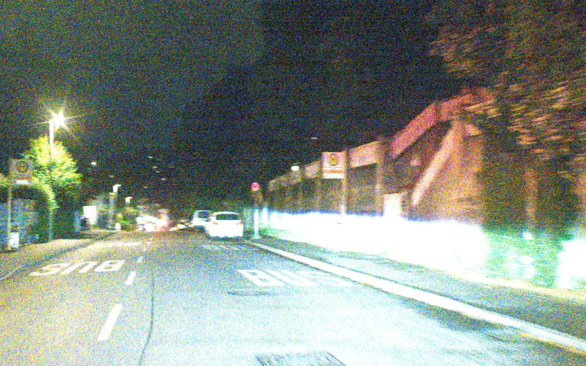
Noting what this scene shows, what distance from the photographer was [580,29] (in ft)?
33.8

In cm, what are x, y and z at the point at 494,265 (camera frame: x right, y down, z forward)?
(422, 165, 1351)

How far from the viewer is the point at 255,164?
53.7 m

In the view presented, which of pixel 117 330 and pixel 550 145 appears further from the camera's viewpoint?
pixel 550 145

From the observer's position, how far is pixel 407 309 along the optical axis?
1017 cm

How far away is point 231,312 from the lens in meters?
9.79

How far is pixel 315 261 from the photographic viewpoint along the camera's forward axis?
20320mm

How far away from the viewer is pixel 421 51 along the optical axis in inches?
822

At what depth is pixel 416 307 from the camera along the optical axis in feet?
34.2

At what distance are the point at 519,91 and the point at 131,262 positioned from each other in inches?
522

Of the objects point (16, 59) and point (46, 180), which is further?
point (16, 59)

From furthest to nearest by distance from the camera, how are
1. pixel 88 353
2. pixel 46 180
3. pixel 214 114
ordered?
pixel 214 114 > pixel 46 180 > pixel 88 353

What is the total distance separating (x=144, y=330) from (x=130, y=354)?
126 centimetres

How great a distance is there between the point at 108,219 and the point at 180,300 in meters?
70.6

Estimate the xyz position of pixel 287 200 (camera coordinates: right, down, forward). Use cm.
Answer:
(-27, 90, 3549)

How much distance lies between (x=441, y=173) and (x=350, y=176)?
7.60 meters

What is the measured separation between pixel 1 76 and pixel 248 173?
1907 centimetres

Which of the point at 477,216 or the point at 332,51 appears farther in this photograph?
the point at 332,51

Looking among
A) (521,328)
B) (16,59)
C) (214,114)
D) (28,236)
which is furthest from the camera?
(214,114)

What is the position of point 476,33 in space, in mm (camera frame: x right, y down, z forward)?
(3402, -2645, 12126)

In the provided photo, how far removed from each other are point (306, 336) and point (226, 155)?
2121 inches

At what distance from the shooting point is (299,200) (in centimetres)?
3221

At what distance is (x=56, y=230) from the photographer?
3622 centimetres
